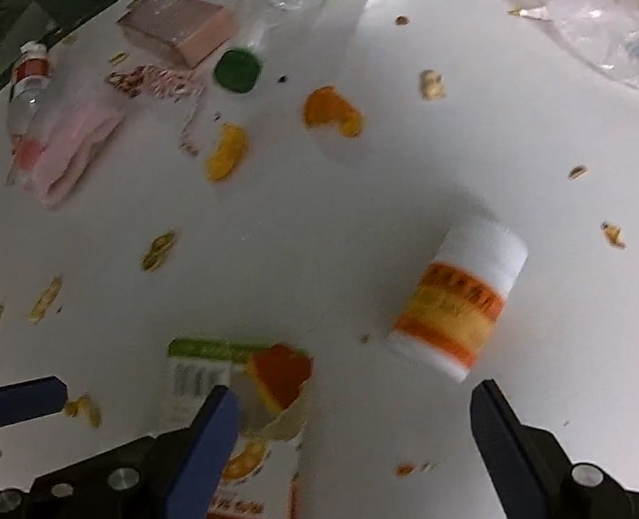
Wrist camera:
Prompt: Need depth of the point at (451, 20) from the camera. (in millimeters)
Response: 282 millimeters

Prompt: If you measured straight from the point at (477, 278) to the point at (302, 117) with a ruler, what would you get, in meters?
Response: 0.175 meters

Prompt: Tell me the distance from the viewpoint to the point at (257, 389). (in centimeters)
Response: 21.1 centimeters

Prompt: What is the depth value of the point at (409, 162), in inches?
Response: 9.8 inches

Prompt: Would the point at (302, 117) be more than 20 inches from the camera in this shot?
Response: No

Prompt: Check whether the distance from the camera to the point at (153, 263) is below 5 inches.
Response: No

